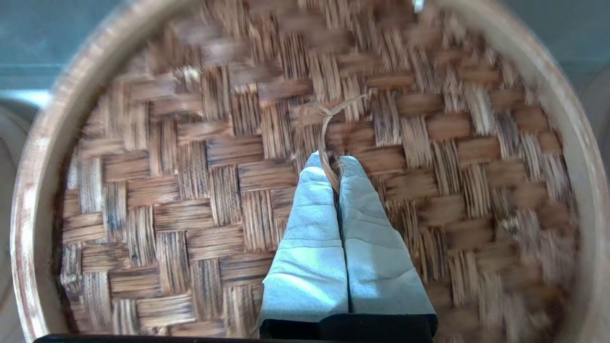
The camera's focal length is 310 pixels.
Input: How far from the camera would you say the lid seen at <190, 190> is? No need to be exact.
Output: approx. 0.14 m
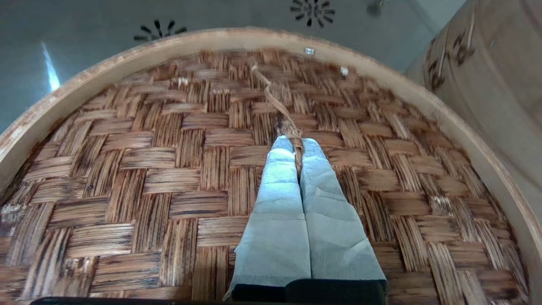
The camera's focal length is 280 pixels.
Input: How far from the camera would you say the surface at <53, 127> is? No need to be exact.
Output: approx. 0.15 m
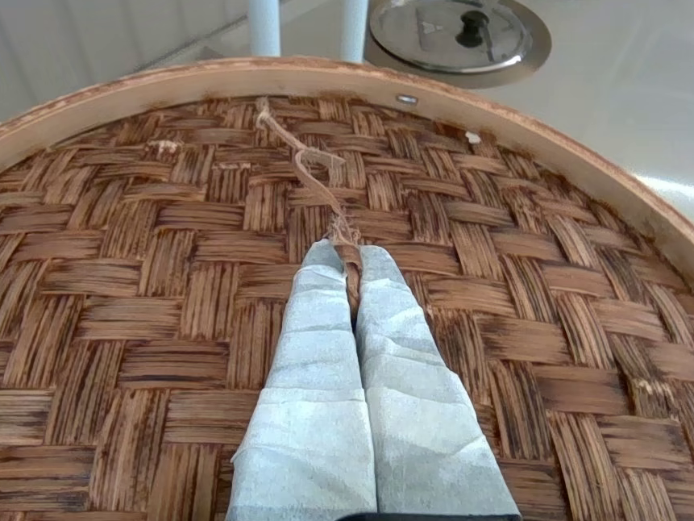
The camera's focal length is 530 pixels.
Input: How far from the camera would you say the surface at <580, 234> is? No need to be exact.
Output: approx. 0.19 m
